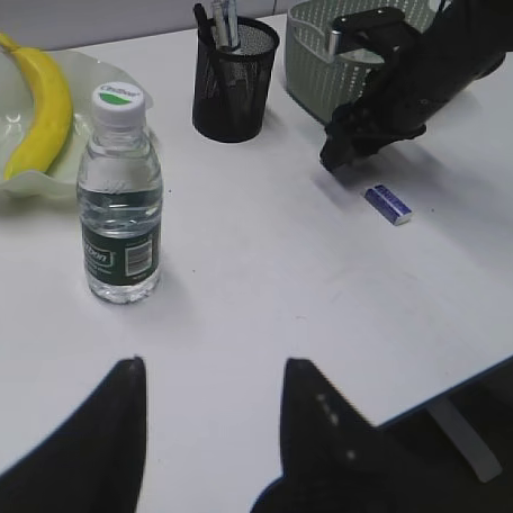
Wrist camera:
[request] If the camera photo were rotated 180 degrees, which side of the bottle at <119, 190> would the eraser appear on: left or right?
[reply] left
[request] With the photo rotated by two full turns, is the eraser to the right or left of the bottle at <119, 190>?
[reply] right
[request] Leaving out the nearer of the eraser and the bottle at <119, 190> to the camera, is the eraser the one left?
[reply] yes
